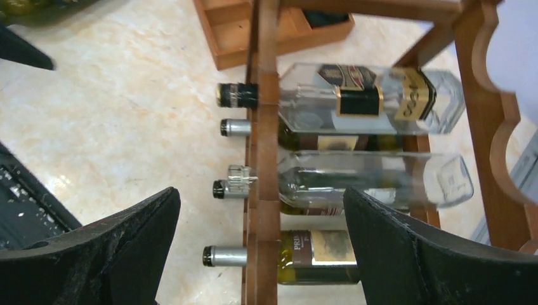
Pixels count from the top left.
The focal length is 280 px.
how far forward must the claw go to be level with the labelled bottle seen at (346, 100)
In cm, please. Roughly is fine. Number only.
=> 15
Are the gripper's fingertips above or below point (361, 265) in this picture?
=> above
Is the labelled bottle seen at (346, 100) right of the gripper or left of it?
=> right
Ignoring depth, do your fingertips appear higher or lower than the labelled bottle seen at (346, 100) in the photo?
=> lower
